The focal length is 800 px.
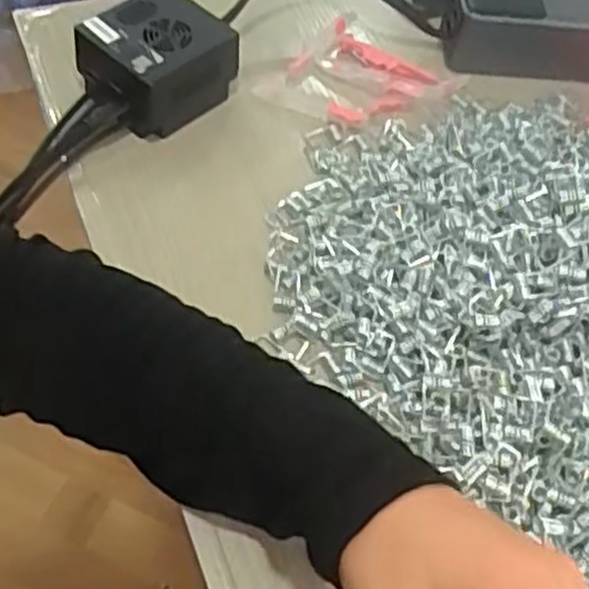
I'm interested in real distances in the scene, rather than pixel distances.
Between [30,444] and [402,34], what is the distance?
2.551 ft

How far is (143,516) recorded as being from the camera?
106.9 centimetres

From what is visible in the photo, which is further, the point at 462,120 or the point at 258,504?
the point at 462,120

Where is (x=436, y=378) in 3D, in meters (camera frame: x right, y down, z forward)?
(0.069, 0.041, 0.399)

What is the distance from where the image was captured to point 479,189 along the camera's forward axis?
461mm

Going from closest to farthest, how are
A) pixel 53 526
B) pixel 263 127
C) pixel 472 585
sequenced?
pixel 472 585, pixel 263 127, pixel 53 526

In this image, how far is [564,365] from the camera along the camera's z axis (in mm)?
407

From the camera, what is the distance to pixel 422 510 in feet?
0.903

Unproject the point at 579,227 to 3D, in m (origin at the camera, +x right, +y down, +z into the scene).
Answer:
(0.151, -0.036, 0.430)

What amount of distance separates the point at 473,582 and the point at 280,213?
0.259 metres

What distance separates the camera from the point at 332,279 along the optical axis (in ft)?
1.416

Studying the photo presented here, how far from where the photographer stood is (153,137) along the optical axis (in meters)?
0.492

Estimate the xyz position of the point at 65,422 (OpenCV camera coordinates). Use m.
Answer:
(-0.106, 0.059, 0.371)

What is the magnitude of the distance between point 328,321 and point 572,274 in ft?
0.427

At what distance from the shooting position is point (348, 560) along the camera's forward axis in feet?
0.900

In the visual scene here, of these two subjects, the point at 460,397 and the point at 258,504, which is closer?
the point at 258,504

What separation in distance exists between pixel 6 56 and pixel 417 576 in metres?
1.392

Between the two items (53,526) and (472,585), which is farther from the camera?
(53,526)

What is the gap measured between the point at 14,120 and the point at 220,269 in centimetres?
110.0

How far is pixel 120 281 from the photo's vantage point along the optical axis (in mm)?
374

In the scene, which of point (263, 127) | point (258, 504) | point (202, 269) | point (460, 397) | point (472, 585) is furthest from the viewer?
point (263, 127)

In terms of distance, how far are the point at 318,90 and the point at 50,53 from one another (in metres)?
0.193

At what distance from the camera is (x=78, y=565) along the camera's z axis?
105.3 centimetres
